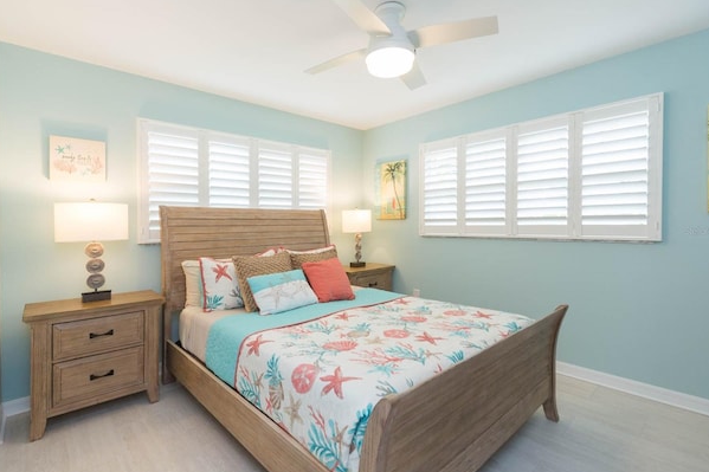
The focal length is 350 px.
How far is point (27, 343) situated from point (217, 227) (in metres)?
1.57

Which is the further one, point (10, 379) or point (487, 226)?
point (487, 226)

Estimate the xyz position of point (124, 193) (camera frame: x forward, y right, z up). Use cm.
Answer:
(288, -192, 36)

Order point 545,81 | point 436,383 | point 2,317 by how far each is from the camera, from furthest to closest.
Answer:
point 545,81, point 2,317, point 436,383

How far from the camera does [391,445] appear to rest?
4.00ft

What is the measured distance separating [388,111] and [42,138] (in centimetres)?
318

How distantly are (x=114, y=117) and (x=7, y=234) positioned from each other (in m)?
1.14

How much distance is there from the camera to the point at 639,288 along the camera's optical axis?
2.69 m

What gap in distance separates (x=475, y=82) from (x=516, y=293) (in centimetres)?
200

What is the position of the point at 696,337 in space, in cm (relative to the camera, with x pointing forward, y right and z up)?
(248, 236, -70)

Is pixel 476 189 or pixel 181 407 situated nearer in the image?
pixel 181 407

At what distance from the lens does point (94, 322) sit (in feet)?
7.67

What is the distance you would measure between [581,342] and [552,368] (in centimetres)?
84

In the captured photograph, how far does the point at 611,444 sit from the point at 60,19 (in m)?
4.26

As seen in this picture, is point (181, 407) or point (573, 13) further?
point (181, 407)

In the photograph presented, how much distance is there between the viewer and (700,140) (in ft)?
7.94

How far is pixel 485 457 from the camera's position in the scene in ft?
5.74

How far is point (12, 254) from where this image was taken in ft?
7.97

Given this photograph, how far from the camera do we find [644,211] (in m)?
2.62

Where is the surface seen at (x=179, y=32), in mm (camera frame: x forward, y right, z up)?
(2301, -1175, 1365)

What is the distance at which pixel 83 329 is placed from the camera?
230cm

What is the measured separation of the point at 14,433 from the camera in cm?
219

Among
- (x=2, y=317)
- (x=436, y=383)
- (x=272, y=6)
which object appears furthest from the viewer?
(x=2, y=317)
